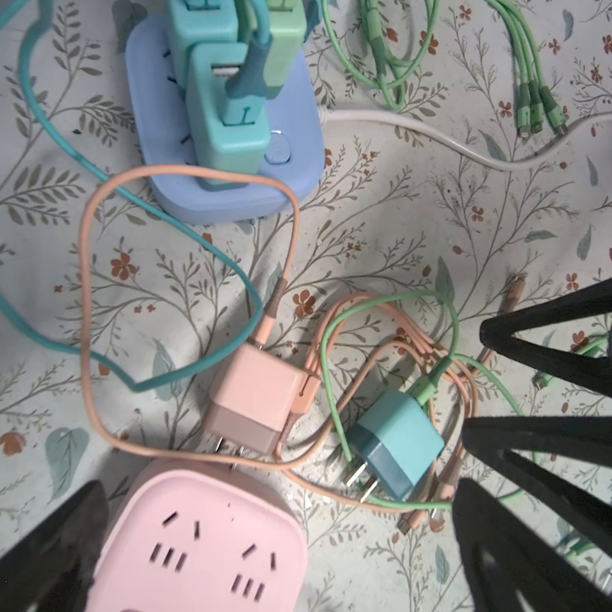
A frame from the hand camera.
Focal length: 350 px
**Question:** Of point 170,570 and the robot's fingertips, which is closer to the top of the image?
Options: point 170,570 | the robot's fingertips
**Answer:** the robot's fingertips

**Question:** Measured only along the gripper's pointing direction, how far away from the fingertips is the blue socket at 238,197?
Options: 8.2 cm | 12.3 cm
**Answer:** 12.3 cm

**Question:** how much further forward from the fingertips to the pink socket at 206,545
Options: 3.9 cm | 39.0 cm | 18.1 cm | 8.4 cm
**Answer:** 3.9 cm

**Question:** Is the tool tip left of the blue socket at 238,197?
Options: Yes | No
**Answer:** No

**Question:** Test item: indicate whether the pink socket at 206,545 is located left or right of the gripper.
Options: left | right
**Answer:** left

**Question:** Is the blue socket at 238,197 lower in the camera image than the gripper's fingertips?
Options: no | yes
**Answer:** no

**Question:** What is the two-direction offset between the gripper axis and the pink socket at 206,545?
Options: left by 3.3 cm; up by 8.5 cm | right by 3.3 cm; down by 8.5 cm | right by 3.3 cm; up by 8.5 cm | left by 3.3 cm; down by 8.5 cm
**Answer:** left by 3.3 cm; down by 8.5 cm

